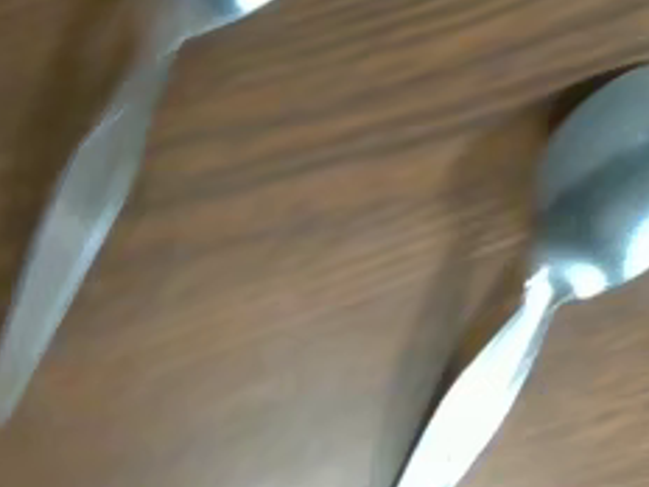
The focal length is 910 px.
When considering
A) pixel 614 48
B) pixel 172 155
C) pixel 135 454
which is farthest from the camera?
pixel 135 454

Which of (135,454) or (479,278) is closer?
(479,278)

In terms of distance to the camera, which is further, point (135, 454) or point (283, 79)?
point (135, 454)

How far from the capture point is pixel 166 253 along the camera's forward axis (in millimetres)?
186

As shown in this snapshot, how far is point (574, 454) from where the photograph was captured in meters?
0.186

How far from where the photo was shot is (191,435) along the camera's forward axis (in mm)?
199

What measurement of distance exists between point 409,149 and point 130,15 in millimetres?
55

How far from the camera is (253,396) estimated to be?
0.634 feet

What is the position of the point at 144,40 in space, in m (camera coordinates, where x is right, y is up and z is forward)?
(-0.032, 0.036, 0.172)

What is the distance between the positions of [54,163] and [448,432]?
0.095 metres

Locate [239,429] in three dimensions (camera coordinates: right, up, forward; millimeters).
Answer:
(-18, -40, 197)

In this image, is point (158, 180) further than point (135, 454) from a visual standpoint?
No

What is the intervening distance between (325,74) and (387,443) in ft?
0.256

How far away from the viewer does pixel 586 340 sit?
0.578 ft

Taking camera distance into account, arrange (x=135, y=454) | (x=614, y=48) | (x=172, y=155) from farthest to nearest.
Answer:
1. (x=135, y=454)
2. (x=172, y=155)
3. (x=614, y=48)

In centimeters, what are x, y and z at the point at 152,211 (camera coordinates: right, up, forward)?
(-3.2, 0.6, 18.3)

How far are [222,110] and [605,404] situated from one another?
0.096 meters

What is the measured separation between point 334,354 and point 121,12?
7.6cm

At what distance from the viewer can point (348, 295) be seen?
0.597 ft

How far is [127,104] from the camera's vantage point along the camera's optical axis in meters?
0.177

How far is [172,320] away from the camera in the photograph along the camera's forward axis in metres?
0.190

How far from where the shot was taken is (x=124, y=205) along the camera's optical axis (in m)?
0.184

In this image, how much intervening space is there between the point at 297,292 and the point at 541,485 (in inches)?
2.63
